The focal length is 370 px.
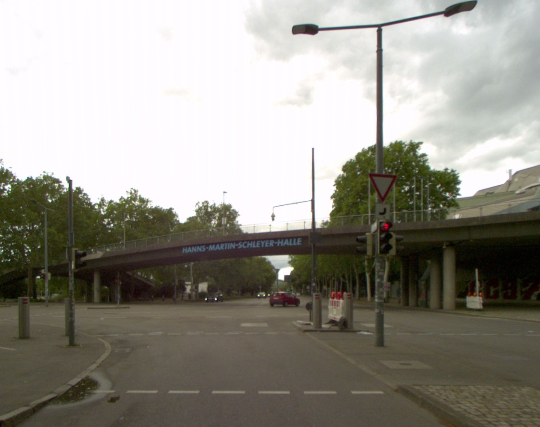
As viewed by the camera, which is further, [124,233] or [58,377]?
[124,233]

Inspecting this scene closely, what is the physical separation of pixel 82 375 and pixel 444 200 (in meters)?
53.5

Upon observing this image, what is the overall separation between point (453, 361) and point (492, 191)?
85855 millimetres

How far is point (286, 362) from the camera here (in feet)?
26.8

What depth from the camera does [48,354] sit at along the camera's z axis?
8557 millimetres

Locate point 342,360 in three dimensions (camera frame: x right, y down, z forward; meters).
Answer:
(1.63, 3.36, 8.32)

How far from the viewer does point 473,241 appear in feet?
96.4

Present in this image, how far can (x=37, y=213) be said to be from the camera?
39.8 meters

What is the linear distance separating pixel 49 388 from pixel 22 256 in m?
45.8

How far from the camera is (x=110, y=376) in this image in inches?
268

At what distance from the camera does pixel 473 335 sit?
45.7 feet

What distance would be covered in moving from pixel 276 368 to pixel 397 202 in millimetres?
41784

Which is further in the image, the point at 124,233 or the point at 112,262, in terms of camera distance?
the point at 124,233

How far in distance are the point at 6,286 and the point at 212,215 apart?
41.2 meters

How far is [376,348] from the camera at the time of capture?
9.35 m

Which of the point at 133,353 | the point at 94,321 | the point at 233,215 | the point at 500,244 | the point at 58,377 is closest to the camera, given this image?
the point at 58,377

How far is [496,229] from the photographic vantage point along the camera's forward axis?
2818cm

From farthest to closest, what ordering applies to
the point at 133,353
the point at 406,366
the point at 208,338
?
the point at 208,338, the point at 133,353, the point at 406,366

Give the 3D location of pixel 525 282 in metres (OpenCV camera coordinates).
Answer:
(22.52, 6.50, 35.92)

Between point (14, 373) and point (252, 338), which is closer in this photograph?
point (14, 373)

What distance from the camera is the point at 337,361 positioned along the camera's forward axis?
8301 millimetres

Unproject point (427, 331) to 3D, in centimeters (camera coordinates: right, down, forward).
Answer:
(623, 476, 1522)

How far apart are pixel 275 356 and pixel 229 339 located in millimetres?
3421
